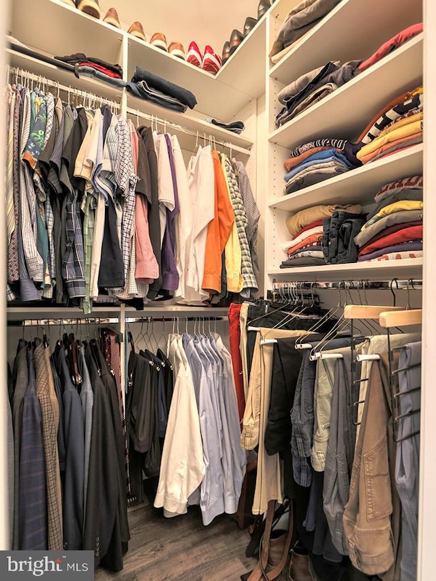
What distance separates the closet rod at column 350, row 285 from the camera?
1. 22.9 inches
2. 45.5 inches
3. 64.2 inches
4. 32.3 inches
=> 2.
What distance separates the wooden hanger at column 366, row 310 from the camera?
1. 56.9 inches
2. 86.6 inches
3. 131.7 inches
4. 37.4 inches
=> 4.
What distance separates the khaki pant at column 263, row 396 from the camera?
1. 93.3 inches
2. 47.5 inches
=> 2.
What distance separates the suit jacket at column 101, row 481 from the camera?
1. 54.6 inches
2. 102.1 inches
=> 1.
